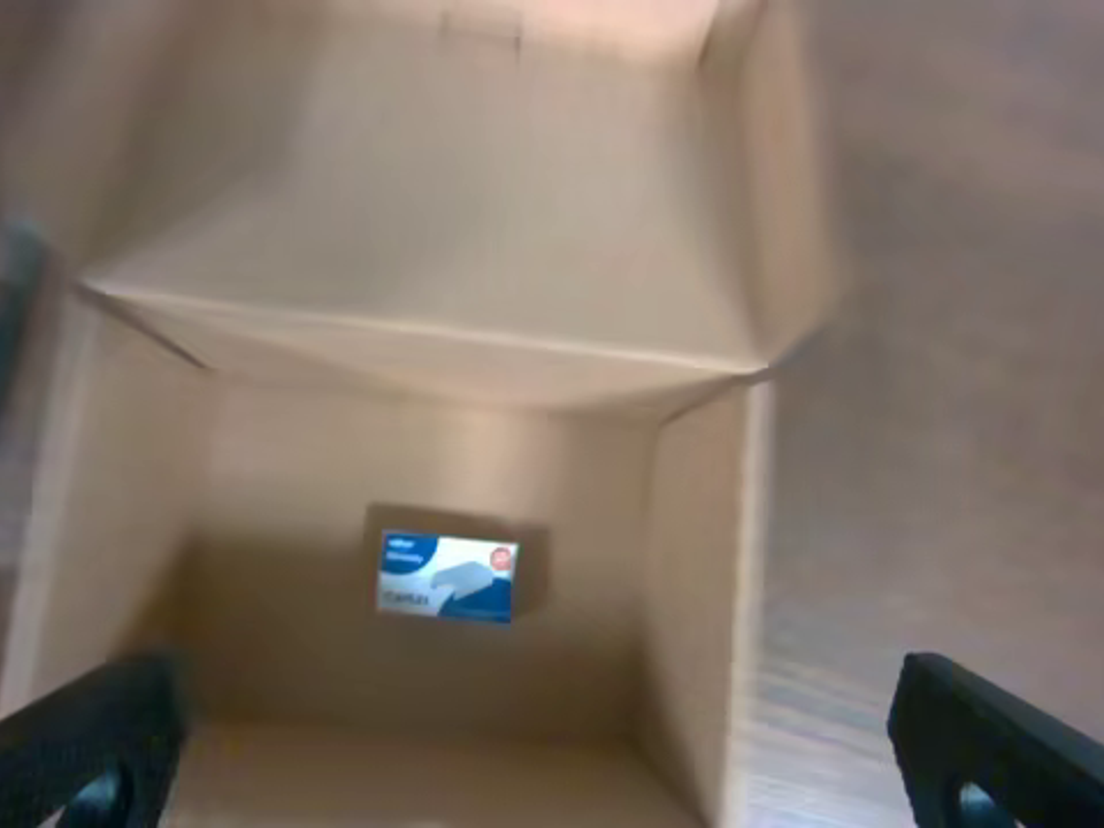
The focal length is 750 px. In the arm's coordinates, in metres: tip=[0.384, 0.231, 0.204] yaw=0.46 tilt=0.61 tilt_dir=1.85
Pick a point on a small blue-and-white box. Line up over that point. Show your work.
Small blue-and-white box: pixel (449, 573)
Spot straight below the gripper: (480, 586)
Offset right in the picture ≈ -0.012 m
Offset up in the picture ≈ 0.005 m
Picture right, in the arm's axes = (cos(yaw), sin(yaw)) = (cos(0.46), sin(0.46)) = (0.896, 0.444)
Picture up, in the arm's axes = (-sin(yaw), cos(yaw)) = (-0.444, 0.896)
Move = offset right × picture right + offset up × picture up = -0.012 × (0.896, 0.444) + 0.005 × (-0.444, 0.896) = (-0.013, -0.001) m
New position = tip + move = (0.384, 0.231) + (-0.013, -0.001) = (0.371, 0.230) m
Length of the move = √((-0.013)² + (-0.001)²) = 0.013 m
Lined up before moving (within 0.02 m)? 0.013 < 0.02, so yes
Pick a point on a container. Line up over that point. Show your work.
Container: pixel (433, 274)
Spot straight below the gripper: (480, 586)
Offset right in the picture ≈ -0.020 m
Offset up in the picture ≈ 0.098 m
Picture right, in the arm's axes = (cos(yaw), sin(yaw)) = (cos(0.46), sin(0.46)) = (0.896, 0.444)
Picture up, in the arm's axes = (-sin(yaw), cos(yaw)) = (-0.444, 0.896)
Move = offset right × picture right + offset up × picture up = -0.020 × (0.896, 0.444) + 0.098 × (-0.444, 0.896) = (-0.061, 0.079) m
New position = tip + move = (0.384, 0.231) + (-0.061, 0.079) = (0.323, 0.310) m
Length of the move = √((-0.061)² + 0.079²) = 0.100 m
Lined up before moving (within 0.02 m)? 0.100 ≥ 0.02, so no
